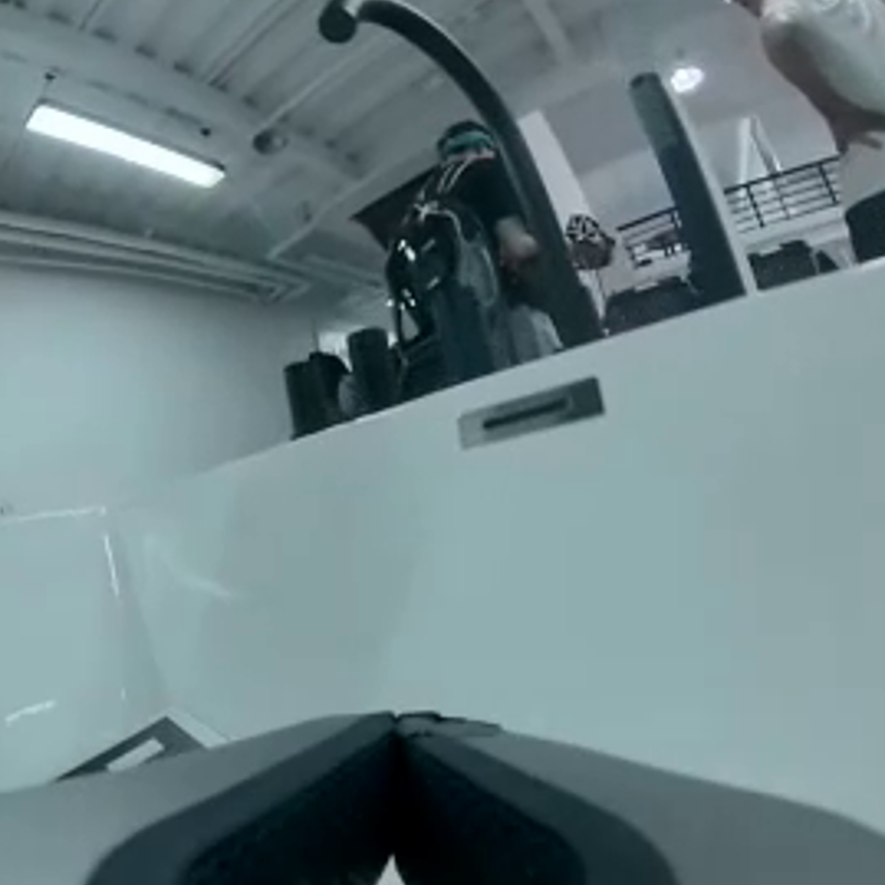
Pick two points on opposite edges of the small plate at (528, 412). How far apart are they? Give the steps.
True size ≈ 10.2 cm
Endpoints: (462, 430), (599, 395)
Size in pixels = √((599 − 462)² + (430 − 395)²) = 141 px
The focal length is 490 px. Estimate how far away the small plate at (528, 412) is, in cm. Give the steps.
Distance from the camera = focal length × true size / size in pixels = 490 × 10.2 / 141 = 35.4 cm
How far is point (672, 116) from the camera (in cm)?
27.8
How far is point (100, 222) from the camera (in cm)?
311.0
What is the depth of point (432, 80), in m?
2.57
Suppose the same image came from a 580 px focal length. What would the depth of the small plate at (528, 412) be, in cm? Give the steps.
Distance from the camera = focal length × true size / size in pixels = 580 × 10.2 / 141 = 42.0 cm
